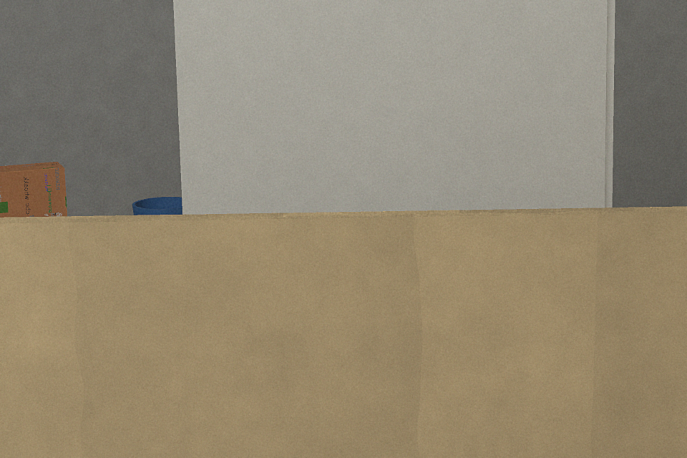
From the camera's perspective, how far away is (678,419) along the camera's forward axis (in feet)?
3.76

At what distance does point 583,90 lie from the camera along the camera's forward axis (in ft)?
4.96

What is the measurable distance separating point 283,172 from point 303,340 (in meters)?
0.45

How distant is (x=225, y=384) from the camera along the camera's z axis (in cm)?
115.0

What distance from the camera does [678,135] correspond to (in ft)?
16.78

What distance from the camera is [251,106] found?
1.56 metres

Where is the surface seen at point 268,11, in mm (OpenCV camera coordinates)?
(-70, -203, 1540)

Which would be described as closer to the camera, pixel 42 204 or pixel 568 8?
pixel 568 8

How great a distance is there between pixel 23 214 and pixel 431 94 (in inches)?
18.37

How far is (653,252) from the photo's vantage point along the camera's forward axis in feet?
3.68

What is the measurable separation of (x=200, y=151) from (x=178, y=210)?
0.21 metres

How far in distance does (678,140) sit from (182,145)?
3731 mm

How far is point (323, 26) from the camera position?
1536 mm

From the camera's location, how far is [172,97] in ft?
14.92

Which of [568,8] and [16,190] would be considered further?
[16,190]

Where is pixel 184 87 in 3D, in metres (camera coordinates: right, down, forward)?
(-0.150, -0.134, 1.569)

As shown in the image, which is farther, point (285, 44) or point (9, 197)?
point (9, 197)

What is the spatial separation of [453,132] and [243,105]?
0.655 ft

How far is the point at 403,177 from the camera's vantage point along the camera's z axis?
1555mm

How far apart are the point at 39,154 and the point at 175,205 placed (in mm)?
2694

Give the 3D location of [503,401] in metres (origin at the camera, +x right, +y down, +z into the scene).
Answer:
(0.111, 0.119, 1.148)
